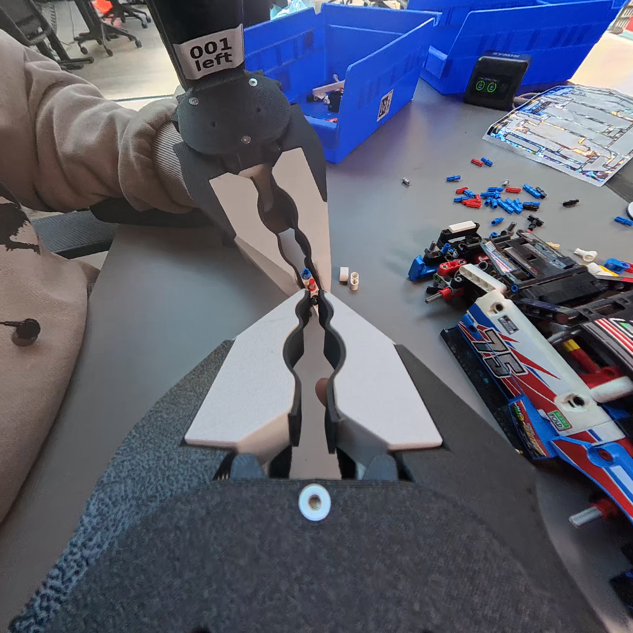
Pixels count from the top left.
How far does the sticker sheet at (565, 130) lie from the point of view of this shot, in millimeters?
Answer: ~360 mm
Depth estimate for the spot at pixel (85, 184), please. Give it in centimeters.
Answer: ~27.2 cm
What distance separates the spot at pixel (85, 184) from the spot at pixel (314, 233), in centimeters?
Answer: ~27.0 cm
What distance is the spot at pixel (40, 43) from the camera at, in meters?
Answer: ~2.533 m
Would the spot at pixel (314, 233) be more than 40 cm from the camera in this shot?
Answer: No
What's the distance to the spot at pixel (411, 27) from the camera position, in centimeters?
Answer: ~41.4 cm
